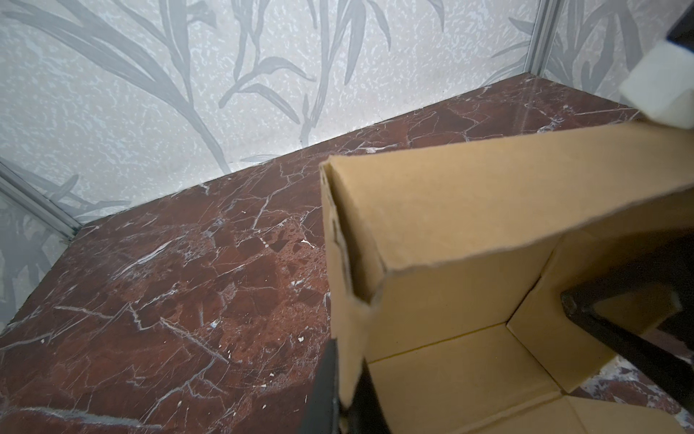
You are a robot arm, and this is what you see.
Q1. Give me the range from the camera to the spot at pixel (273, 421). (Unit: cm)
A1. 22.9 centimeters

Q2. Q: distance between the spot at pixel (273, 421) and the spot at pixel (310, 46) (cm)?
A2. 57.4 centimeters

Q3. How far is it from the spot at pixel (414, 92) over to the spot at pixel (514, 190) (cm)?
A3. 61.0 centimeters

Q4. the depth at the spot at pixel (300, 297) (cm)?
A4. 31.3 centimeters

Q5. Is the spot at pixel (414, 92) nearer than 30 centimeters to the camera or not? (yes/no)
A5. no

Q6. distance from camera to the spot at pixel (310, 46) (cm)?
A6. 50.1 centimeters

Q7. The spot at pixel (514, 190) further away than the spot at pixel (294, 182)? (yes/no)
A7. no

